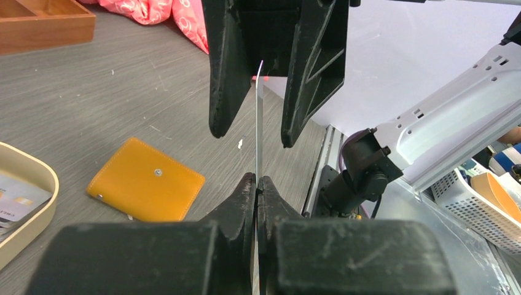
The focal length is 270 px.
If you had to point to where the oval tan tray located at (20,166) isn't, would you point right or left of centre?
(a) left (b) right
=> (b)
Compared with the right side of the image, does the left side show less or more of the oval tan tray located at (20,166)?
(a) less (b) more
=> (b)
